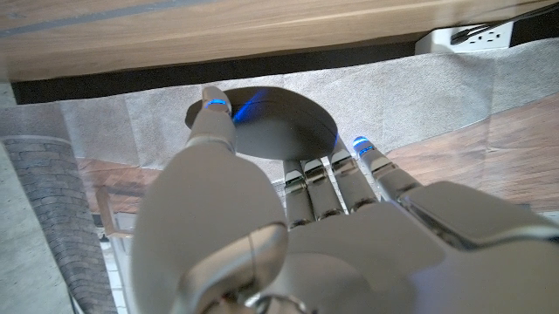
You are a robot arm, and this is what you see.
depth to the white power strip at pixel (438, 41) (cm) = 40
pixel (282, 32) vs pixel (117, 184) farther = pixel (117, 184)
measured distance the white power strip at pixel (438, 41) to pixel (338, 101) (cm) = 22
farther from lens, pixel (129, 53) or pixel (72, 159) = pixel (72, 159)
